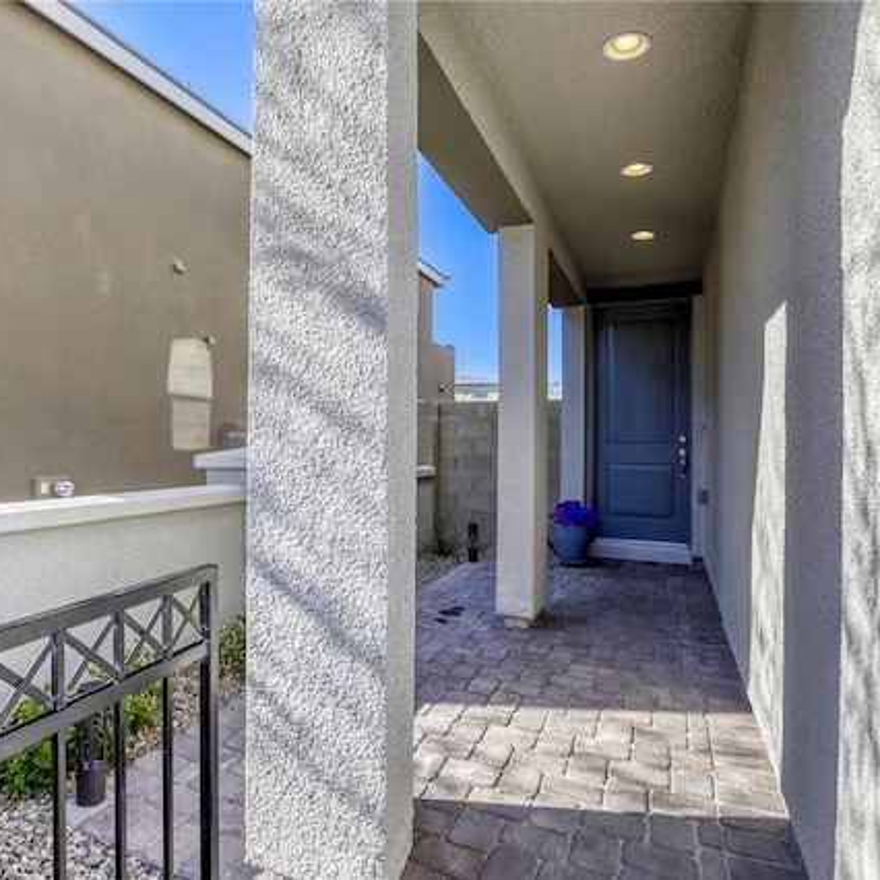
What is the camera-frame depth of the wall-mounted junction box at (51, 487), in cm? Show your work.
Opposite edges: (33, 487), (74, 486)
Actual size across the line of sight ≈ 37.6 cm
Apparent size = √((74 - 33)² + (487 - 486)²) = 41 px
Focal length ≈ 640 px
Distance = focal length × actual size / apparent size = 640 × 37.6 / 41 = 586.9 cm
